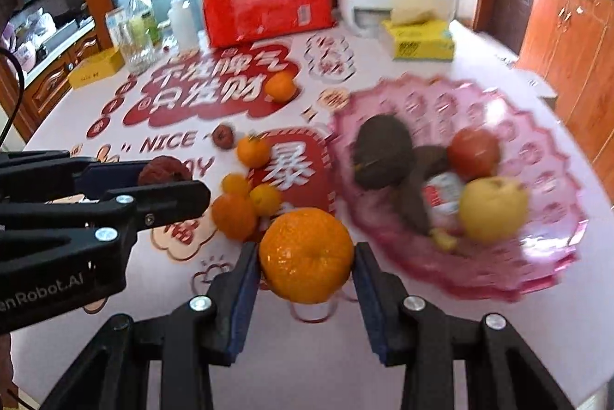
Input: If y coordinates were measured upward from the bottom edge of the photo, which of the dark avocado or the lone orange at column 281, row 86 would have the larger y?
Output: The lone orange.
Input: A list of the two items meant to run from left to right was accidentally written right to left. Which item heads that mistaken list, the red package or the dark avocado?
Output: The dark avocado.
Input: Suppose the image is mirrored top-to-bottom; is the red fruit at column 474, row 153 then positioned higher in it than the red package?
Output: Yes.
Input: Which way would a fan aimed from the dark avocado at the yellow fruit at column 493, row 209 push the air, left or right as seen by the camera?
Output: Right.
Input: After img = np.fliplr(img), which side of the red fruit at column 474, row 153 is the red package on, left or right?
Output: Right.
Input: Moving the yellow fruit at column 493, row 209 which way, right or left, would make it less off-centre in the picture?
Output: Left.
